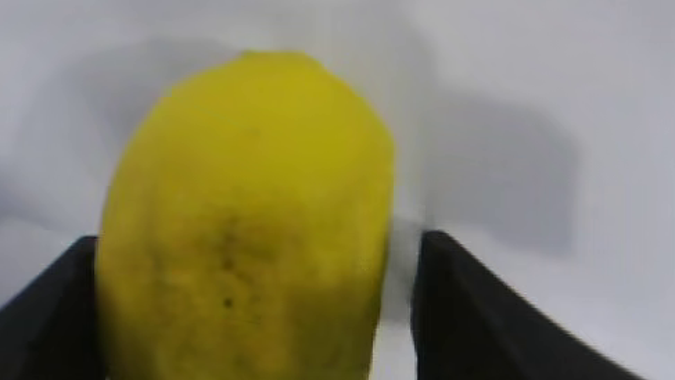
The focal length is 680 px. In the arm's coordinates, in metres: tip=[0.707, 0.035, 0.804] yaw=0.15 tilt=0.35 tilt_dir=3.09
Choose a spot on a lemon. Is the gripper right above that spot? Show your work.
Lemon: pixel (248, 260)
Where the gripper would land: (257, 281)
Offset right in the picture ≈ 0.008 m
Offset up in the picture ≈ 0.021 m
Picture right, in the arm's axes = (cos(yaw), sin(yaw)) = (cos(0.15), sin(0.15)) = (0.989, 0.149)
Picture up, in the arm's axes = (-sin(yaw), cos(yaw)) = (-0.149, 0.989)
Move = offset right × picture right + offset up × picture up = 0.008 × (0.989, 0.149) + 0.021 × (-0.149, 0.989) = (0.005, 0.022) m
New position = tip + move = (0.707, 0.035) + (0.005, 0.022) = (0.712, 0.057) m
Distance to move = √(0.005² + 0.022²) = 0.023 m
Lined up (within 0.02 m)? 0.023 ≥ 0.02, so no
